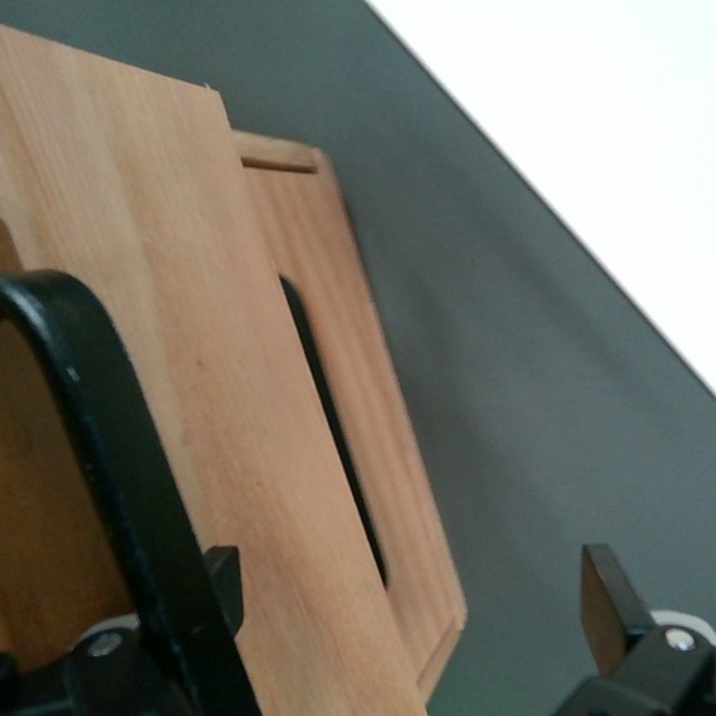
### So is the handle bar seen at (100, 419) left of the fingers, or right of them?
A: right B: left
B: left

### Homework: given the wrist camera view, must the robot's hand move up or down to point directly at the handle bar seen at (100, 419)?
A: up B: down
A: up

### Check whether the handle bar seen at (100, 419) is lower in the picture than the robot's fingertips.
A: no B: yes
A: no

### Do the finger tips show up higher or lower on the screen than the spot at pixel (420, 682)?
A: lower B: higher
B: higher

